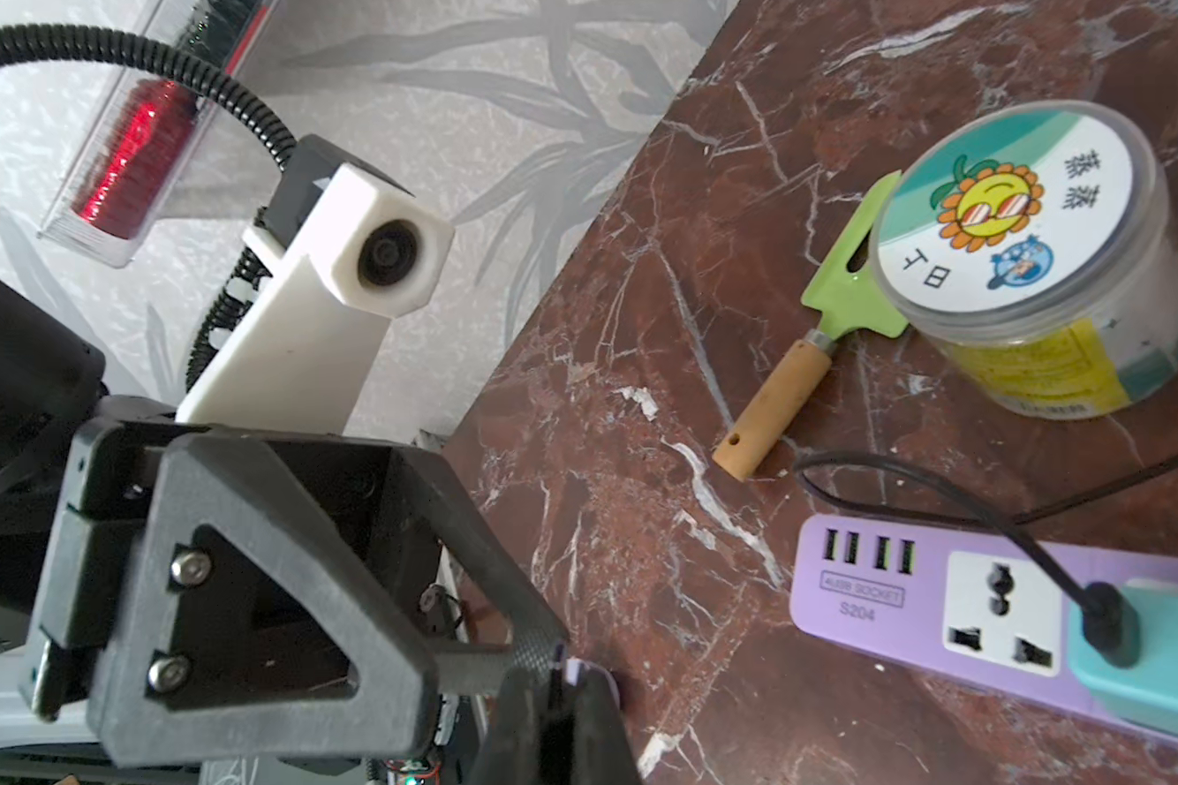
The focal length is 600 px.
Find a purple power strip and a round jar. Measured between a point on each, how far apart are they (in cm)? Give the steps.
Purple power strip: pixel (861, 605), depth ≈ 24.4 cm
Round jar: pixel (1025, 255), depth ≈ 19.5 cm
Gap in the image plane ≈ 12.9 cm
Depth gap = 24.4 − 19.5 = 4.9 cm
Straight-line distance = √(gap in the image plane² + depth gap²) = √(12.9² + 4.9²) = 13.8 cm
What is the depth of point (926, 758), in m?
0.23
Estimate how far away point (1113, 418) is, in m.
0.23
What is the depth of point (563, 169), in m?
0.65
